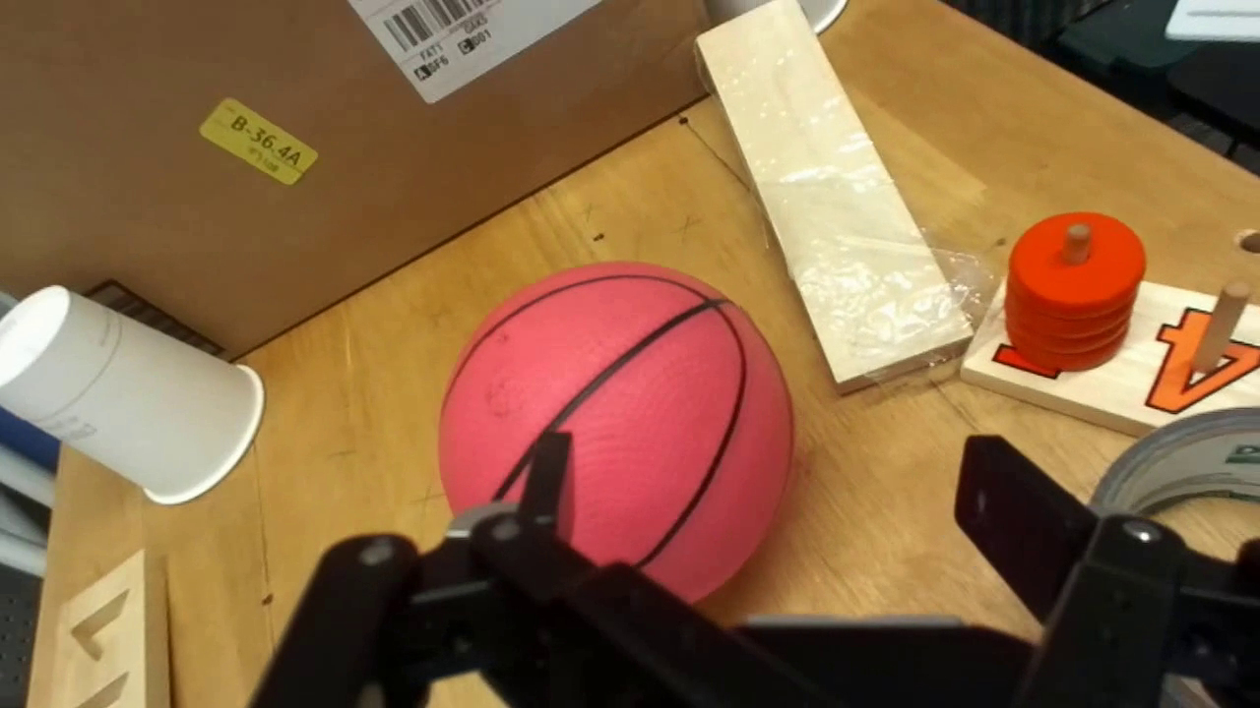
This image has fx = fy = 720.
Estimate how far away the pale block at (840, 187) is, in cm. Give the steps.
Physical span ≈ 5.2 cm
Opposite edges: (768, 218), (885, 169)
Span in pixels = √((885 − 768)² + (218 − 169)²) = 127 px
Depth = focal length × physical span / span in pixels = 720 × 5.2 / 127 = 29.5 cm
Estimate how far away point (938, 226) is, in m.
0.31
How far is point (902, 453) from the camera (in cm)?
26.8
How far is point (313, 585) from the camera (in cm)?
10.0
